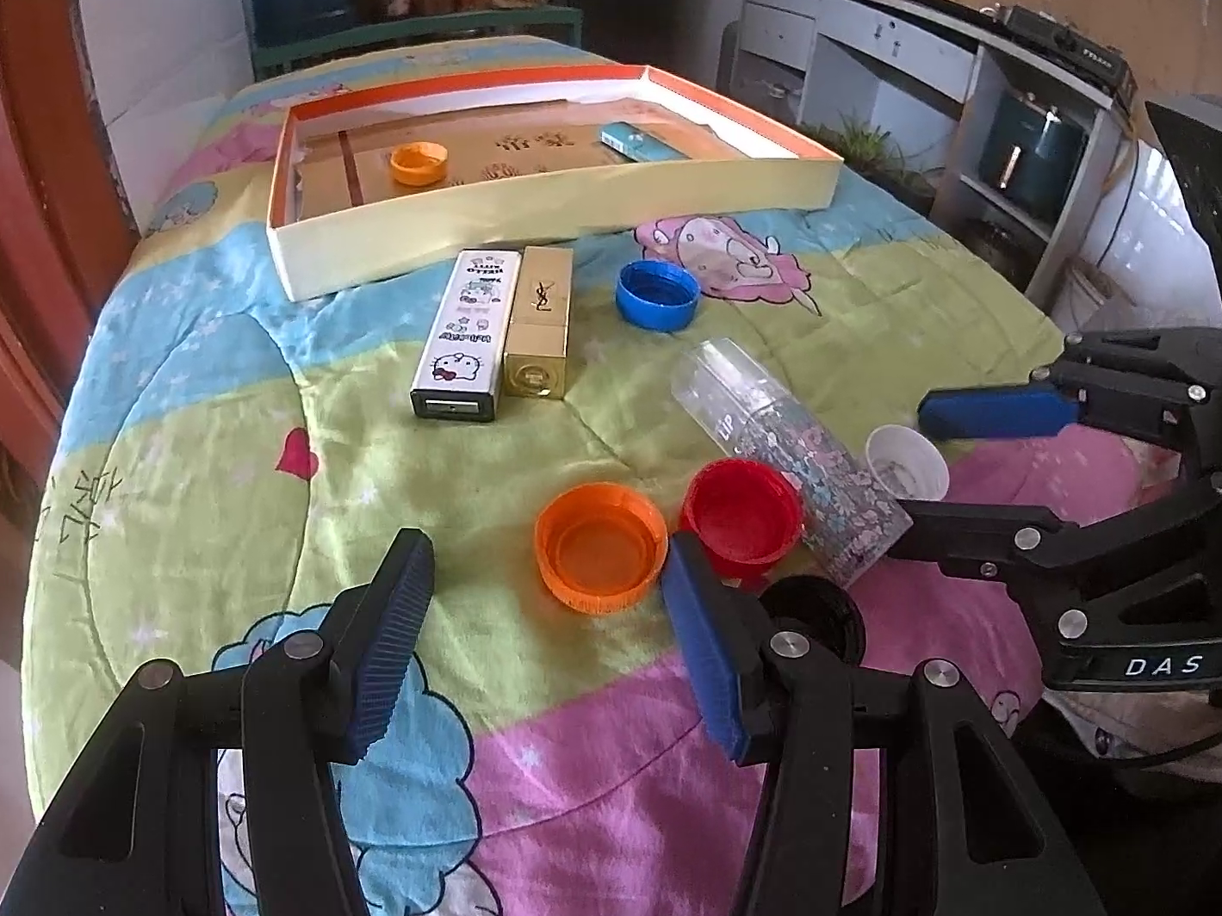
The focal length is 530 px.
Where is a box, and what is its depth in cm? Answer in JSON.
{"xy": [540, 320], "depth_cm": 16.4}
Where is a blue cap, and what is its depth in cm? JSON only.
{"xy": [654, 293], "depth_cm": 19.5}
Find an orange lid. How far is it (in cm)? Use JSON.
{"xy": [602, 537], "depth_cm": 12.7}
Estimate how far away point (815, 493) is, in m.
0.119
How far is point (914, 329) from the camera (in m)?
0.195
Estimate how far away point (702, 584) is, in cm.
9.7
